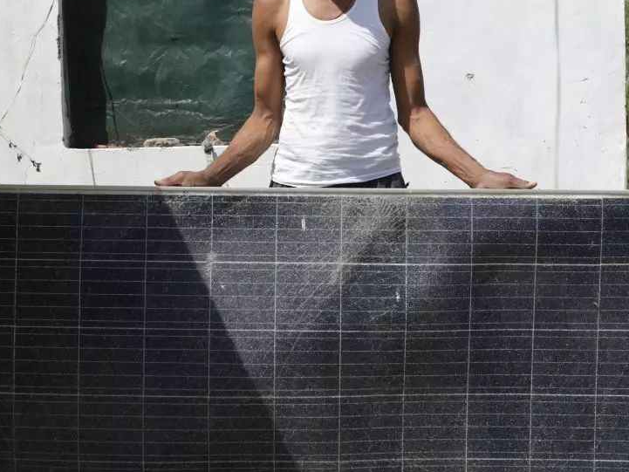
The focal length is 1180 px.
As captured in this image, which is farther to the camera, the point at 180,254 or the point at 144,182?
the point at 144,182

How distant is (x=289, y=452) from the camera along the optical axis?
335 centimetres

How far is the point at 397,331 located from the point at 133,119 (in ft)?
7.83

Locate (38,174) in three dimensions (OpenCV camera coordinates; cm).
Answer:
(-121, -27, 521)

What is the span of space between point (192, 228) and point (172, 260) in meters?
0.11

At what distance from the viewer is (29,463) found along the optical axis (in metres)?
3.37

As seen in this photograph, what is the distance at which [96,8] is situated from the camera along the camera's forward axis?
5290 mm

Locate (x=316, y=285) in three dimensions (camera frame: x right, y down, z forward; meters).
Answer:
(0.01, 0.14, 3.32)

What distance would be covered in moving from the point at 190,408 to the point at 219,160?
2.63 feet

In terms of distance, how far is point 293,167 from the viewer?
367cm

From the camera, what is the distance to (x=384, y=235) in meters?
3.29

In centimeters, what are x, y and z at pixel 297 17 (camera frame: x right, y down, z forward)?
(-5, -68, 364)

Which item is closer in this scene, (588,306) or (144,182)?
(588,306)

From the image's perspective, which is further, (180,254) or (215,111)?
(215,111)

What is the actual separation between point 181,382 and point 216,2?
93.9 inches

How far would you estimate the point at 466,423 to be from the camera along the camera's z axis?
3320mm

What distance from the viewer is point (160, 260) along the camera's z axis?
10.9ft

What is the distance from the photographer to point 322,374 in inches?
131

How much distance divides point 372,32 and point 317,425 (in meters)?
1.20

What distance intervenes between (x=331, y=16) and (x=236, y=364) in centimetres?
112

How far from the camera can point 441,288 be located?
3292 millimetres
